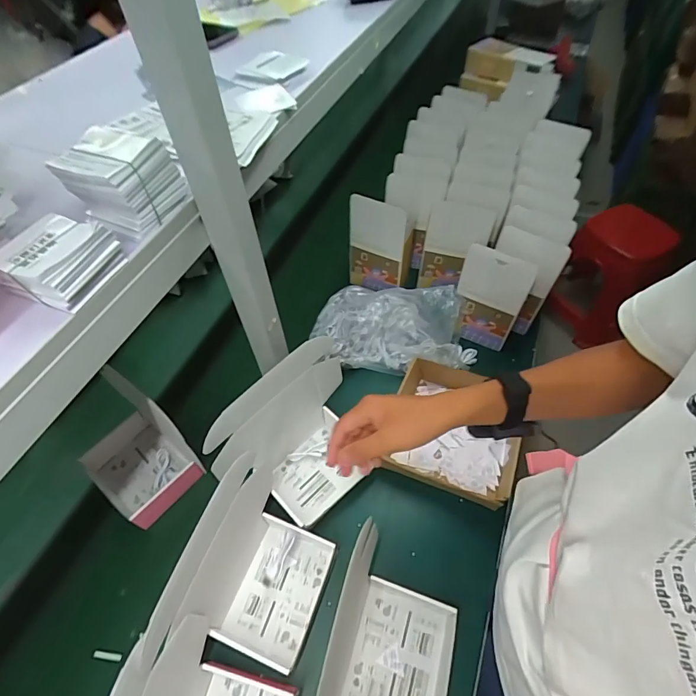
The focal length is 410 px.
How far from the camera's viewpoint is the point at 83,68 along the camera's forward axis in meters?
0.54

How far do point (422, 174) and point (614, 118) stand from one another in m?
2.07

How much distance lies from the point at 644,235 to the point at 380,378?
3.989 ft

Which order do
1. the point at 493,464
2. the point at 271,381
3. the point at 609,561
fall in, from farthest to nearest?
the point at 493,464 → the point at 271,381 → the point at 609,561

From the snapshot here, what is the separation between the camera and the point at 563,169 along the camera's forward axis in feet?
2.81

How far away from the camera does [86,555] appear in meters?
0.64

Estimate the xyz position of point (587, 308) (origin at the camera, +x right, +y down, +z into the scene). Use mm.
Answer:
(893, -147, 1540)

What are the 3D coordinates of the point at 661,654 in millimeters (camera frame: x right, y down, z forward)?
(190, 185, 250)

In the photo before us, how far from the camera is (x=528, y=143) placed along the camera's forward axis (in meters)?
0.88

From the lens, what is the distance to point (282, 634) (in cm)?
57.1

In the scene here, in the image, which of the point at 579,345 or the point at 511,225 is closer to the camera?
the point at 511,225

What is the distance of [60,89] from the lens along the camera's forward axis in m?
0.56

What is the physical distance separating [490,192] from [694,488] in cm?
63.9

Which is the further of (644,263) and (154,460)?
(644,263)

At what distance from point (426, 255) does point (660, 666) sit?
0.71 metres

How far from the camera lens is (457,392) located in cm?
43.3

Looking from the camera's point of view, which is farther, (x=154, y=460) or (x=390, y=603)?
(x=154, y=460)

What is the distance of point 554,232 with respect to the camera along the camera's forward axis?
0.72 metres

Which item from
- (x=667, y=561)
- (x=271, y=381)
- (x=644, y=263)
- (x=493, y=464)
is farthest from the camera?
(x=644, y=263)

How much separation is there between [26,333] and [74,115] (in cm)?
42.5

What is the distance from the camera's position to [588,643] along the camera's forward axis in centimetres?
30.4

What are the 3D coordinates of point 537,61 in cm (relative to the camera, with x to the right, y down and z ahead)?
(57.7, -87.3, 126.2)

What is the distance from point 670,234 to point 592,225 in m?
0.23
